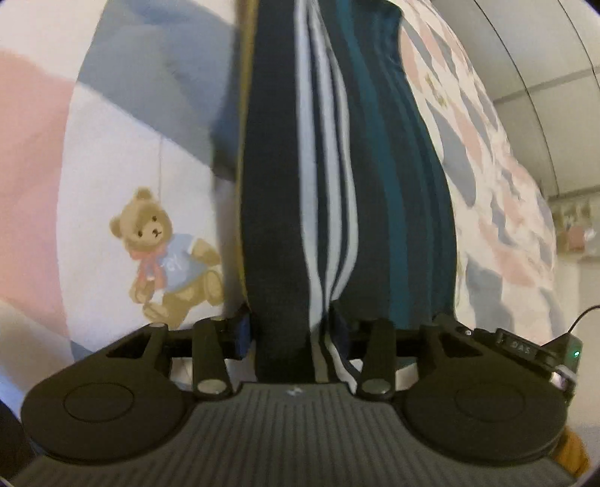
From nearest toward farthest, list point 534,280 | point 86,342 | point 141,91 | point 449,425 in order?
point 449,425, point 86,342, point 141,91, point 534,280

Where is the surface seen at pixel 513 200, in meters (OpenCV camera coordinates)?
(0.666, -0.131, 0.657)

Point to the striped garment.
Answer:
[338, 169]

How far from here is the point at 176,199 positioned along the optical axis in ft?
0.476

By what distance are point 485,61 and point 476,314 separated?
188.4 cm

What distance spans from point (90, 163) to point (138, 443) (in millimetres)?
141

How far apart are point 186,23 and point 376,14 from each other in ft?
0.979

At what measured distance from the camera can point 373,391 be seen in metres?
0.060

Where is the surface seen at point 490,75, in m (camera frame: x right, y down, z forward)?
(1.323, -1.153, 1.288)

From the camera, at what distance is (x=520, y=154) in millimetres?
1436

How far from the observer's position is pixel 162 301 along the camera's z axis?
135 millimetres

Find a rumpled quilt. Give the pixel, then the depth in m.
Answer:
(499,187), 0.607 m

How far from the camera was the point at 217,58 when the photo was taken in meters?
0.163

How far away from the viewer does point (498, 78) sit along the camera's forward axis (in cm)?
125.5

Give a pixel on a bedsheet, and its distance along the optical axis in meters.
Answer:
(131, 157), 0.131 meters

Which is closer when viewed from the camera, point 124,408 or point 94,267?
point 124,408

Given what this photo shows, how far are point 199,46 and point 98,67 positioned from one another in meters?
0.076

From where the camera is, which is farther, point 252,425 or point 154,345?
point 154,345

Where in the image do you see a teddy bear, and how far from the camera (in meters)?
(165, 255), 0.139 meters

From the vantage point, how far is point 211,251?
0.506ft

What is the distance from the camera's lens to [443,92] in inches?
18.33
